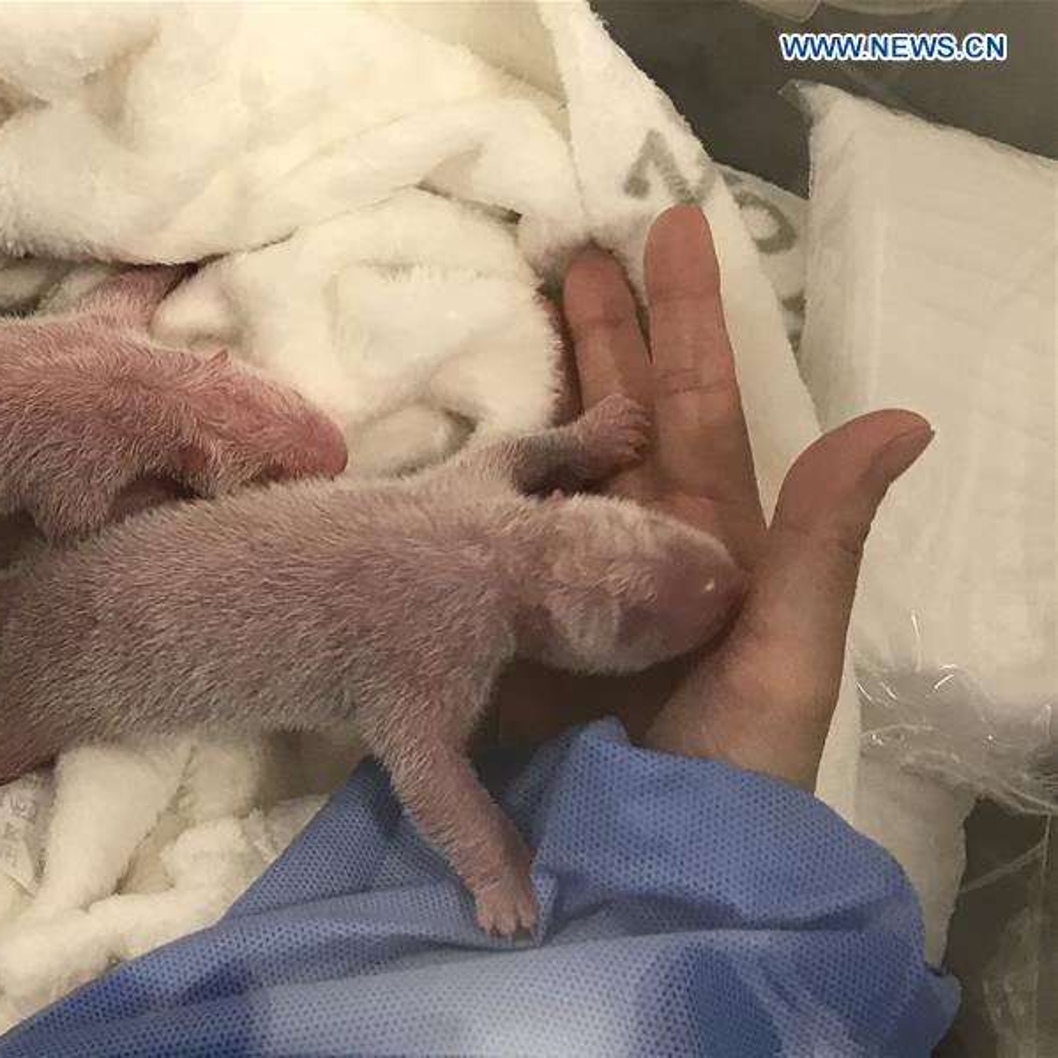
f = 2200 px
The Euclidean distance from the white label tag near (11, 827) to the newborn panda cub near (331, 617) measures 9 centimetres.
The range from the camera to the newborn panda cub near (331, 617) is 49 centimetres.
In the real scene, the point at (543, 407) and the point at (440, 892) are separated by 13 centimetres, point to point.
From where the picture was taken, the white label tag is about 52 centimetres away.
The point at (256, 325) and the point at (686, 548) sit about 13 centimetres from each other.
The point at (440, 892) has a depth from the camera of 49 centimetres.
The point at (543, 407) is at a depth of 56 centimetres.
